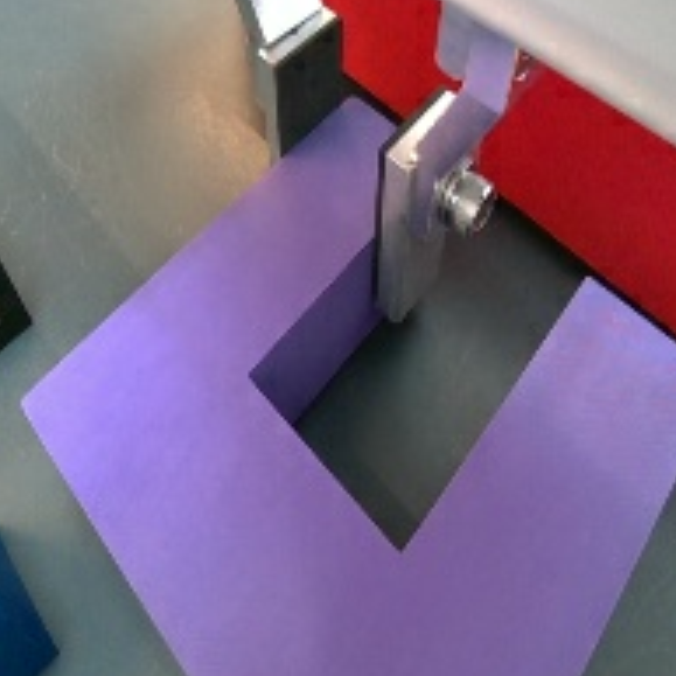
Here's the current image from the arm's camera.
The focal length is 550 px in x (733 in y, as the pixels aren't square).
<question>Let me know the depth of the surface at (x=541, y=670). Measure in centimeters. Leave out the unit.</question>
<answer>9.3</answer>
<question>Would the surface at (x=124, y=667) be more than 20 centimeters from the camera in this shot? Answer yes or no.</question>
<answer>no</answer>
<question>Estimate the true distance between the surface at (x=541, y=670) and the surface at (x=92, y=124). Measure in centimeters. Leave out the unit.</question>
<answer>17.9</answer>
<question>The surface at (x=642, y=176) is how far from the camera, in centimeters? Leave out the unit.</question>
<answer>13.6</answer>
